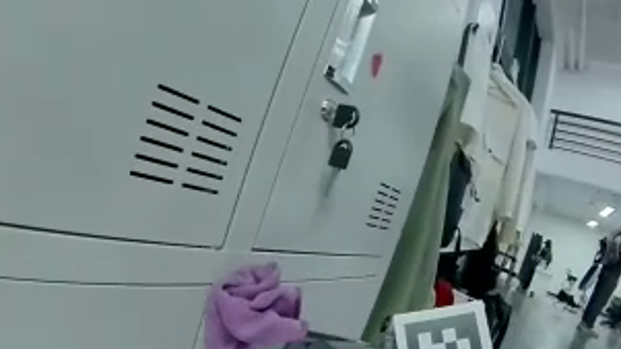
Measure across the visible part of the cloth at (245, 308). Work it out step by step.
True size ≈ 8.2 cm
Endpoints: (203, 318), (300, 297)
Apparent size = sqrt((300 - 203)^2 + (318 - 297)^2) = 99 px
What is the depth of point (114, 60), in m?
0.152
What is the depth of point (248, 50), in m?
0.213
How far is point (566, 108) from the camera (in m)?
4.766
